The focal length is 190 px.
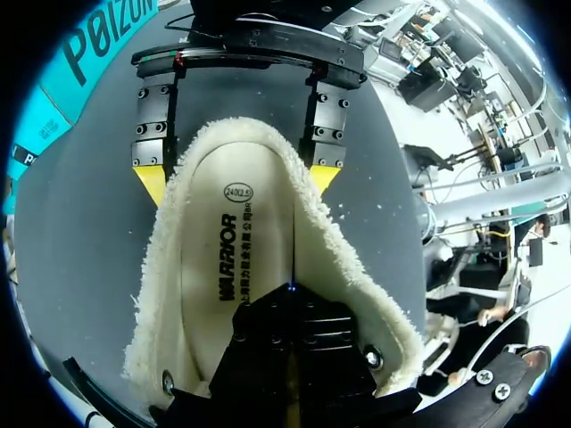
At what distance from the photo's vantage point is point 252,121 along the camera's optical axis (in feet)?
0.32

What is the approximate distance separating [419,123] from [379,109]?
84.43 inches

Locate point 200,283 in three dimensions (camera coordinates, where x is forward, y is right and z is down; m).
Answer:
(0.090, -0.049, 0.035)

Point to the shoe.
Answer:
[156,295]

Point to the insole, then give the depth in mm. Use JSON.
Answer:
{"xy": [210, 268], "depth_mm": 95}

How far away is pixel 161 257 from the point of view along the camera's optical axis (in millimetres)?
64

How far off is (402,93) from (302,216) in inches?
87.83

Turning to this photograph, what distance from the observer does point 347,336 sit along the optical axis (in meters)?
0.06

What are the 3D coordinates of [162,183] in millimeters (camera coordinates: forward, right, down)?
(80, -65, -18)

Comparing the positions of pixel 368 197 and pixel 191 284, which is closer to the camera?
pixel 191 284

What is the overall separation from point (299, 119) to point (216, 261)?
14.3cm

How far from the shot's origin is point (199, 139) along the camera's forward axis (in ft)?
0.29

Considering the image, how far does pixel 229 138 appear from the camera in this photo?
3.82 inches

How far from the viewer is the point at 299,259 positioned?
10.4cm

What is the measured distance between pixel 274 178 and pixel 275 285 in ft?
0.20

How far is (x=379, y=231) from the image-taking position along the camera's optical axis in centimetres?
16.9

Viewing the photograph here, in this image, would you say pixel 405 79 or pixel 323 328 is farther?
pixel 405 79

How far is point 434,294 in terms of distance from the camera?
1020 mm

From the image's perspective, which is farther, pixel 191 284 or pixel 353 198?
pixel 353 198
